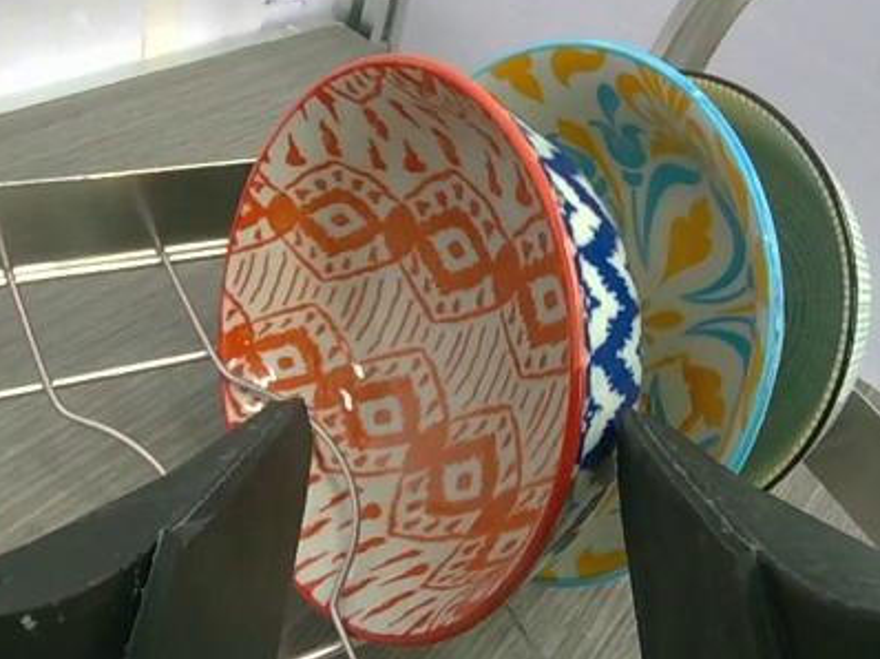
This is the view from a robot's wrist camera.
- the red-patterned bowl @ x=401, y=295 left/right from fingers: Left: 1.7 centimeters.
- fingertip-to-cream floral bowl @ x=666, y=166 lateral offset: Right: 4.9 centimeters.
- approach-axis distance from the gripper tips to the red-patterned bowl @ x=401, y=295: 6.6 centimeters.
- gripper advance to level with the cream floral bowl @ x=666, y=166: 8.2 centimeters.
